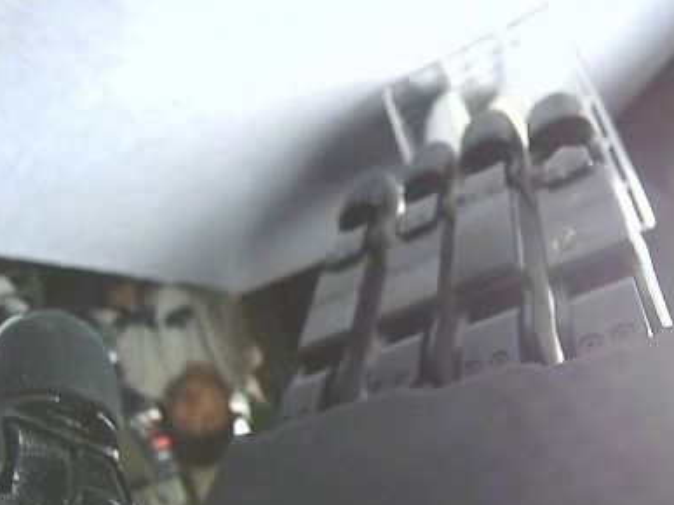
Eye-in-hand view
Need the closer of the spot at pixel (67, 89) and the spot at pixel (286, 79) to the camera.
=> the spot at pixel (67, 89)
Pick the farther one: the spot at pixel (11, 87) or the spot at pixel (234, 67).
=> the spot at pixel (234, 67)
Depth of the spot at pixel (154, 6) from the viewer? In inches, please.
=> 10.0 inches
Tell me how far it is between the spot at pixel (154, 80) and the spot at pixel (234, 67). In inches, please.
=> 1.7 inches
The spot at pixel (79, 84) is less than 20 inches from camera, true? Return a boolean.
=> true
Estimate the camera's range to the spot at pixel (154, 80). In inches, please.
=> 12.1 inches
Kindly provide the distance between the spot at pixel (11, 87) and the spot at pixel (79, 84). In inches, please.
=> 1.2 inches
